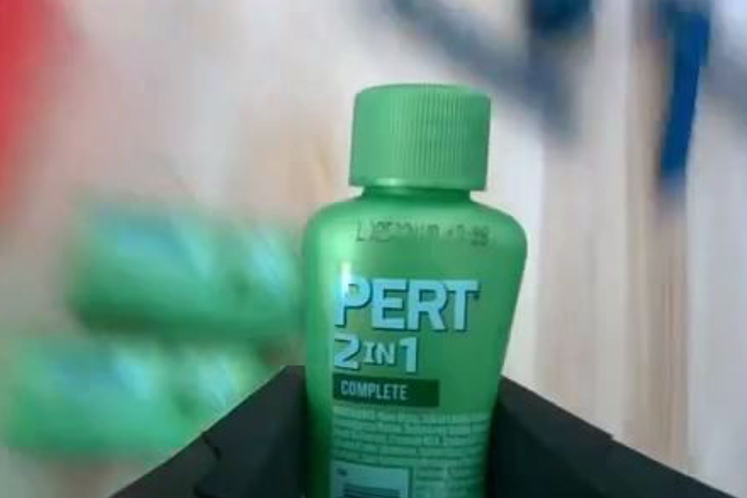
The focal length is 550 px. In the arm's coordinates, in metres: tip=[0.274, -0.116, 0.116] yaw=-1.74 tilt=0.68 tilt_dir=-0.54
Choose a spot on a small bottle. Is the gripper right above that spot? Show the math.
Small bottle: pixel (411, 340)
Where the gripper would land: (390, 392)
Error right in the picture ~ -0.008 m (as if seen from straight overhead; perspective puts the point's pixel right of the landing spot)
Error up in the picture ~ 0.004 m
Picture right, in the arm's axes = (cos(yaw), sin(yaw)) = (cos(-1.74), sin(-1.74)) = (-0.168, -0.986)
Picture up, in the arm's axes = (-sin(yaw), cos(yaw)) = (0.986, -0.168)
Move = error right * picture right + error up * picture up = -0.008 * (-0.168, -0.986) + 0.004 * (0.986, -0.168) = (0.005, 0.007) m
Target = tip + move = (0.274, -0.116) + (0.005, 0.007) = (0.279, -0.109) m
Length of the move = sqrt(0.005**2 + 0.007**2) = 0.009 m
Lined up (within 0.02 m)? 0.009 < 0.02, so yes
